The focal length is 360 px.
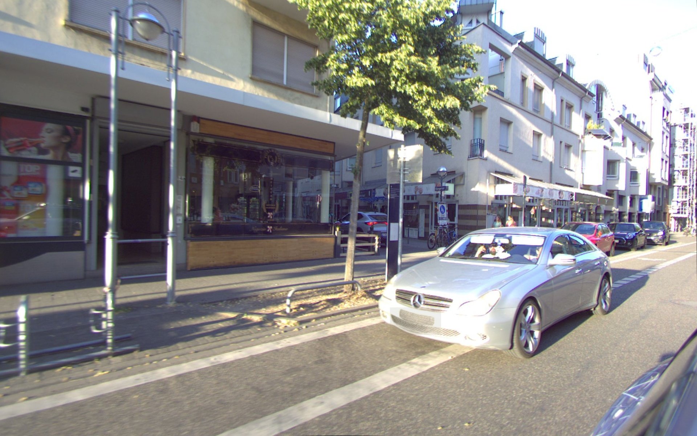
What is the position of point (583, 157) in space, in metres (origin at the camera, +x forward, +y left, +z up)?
(26.60, -17.68, 4.03)

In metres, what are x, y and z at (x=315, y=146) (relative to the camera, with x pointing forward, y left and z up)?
(11.11, 0.87, 1.99)

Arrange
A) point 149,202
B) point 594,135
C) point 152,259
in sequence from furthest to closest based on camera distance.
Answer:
point 594,135 > point 149,202 > point 152,259

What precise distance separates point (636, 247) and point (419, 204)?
11.3 m

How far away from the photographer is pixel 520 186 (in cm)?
1724

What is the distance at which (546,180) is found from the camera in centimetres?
2211

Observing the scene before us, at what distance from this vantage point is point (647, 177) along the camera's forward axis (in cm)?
3595

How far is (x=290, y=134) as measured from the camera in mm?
10525

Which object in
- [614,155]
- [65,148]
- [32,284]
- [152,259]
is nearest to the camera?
[32,284]

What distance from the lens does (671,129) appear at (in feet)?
141

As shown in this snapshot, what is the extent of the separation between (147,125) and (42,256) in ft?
10.8

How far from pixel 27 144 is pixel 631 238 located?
2383 cm

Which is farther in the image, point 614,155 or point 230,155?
point 614,155

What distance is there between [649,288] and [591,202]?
2450cm

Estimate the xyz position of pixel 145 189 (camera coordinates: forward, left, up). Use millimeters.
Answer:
(10864, 5983, 694)

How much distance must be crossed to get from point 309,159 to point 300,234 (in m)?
2.21

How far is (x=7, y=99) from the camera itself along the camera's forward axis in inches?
263

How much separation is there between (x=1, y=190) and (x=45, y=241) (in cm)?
112

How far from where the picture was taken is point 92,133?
30.2 feet

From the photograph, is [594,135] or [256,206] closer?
[256,206]

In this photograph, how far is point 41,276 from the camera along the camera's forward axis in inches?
277

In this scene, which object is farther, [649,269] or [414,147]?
[649,269]

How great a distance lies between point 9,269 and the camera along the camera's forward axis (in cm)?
675
